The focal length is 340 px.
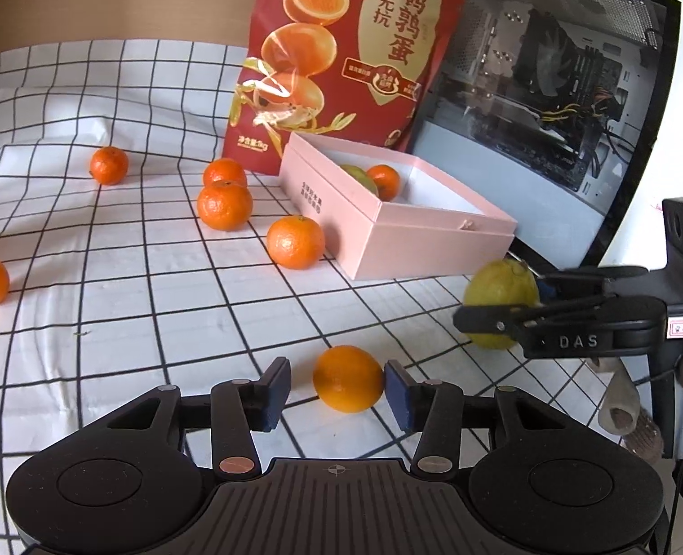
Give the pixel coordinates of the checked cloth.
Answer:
(123, 313)

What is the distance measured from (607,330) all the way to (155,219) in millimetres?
324

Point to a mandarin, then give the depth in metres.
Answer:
(295, 242), 0.238 metres

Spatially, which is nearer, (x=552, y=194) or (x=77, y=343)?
(x=77, y=343)

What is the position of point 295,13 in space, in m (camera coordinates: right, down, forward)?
(-0.053, -0.314, 0.306)

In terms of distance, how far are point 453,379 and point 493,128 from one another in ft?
1.35

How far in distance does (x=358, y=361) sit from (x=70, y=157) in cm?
36.4

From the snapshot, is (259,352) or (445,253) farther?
(445,253)

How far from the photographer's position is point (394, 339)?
222 mm

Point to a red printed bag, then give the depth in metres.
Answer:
(334, 71), 0.354 metres

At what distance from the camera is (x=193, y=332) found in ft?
0.58

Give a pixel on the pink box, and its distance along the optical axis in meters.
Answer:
(429, 248), 0.283 meters

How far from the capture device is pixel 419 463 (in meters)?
0.06

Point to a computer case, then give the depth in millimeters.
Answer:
[541,98], 349 millimeters

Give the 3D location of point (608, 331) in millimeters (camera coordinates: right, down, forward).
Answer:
(123, 24, 118)

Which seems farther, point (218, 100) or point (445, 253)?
point (218, 100)

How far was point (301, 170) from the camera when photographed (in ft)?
1.11

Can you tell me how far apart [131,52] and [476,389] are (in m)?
0.52

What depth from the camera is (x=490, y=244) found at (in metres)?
0.33

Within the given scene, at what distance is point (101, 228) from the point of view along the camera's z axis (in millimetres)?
223

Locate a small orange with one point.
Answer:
(348, 379)

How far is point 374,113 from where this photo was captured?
0.40 m

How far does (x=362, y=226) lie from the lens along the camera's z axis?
25.0 centimetres
